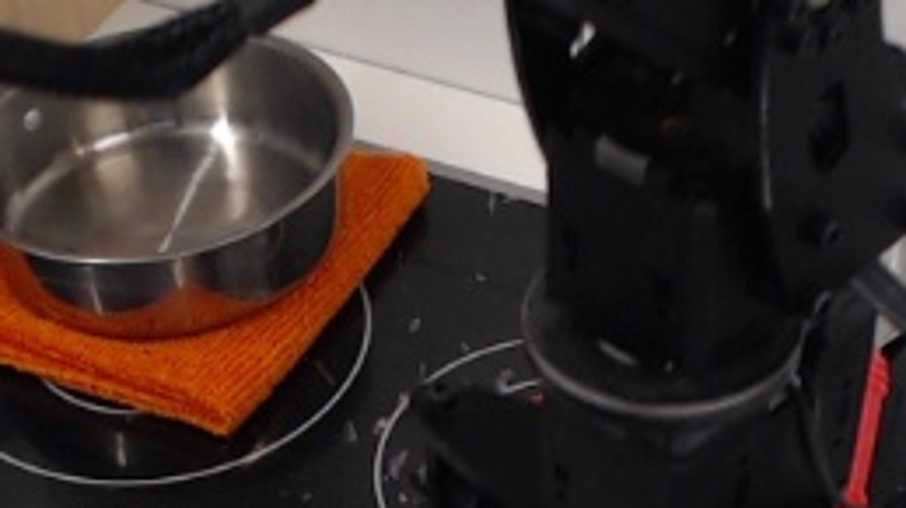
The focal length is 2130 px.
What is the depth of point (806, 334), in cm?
30.8
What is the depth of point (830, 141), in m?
0.286
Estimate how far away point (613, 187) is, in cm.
28.1
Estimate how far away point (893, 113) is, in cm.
27.8
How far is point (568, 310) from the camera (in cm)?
30.2
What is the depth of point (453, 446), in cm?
35.2
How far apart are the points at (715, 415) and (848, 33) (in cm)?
5.8
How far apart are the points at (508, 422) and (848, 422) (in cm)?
5.7
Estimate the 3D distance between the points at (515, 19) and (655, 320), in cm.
4.5
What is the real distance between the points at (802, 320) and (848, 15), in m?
0.047
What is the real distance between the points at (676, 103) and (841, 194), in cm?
2.5
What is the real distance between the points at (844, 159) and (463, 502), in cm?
10.9
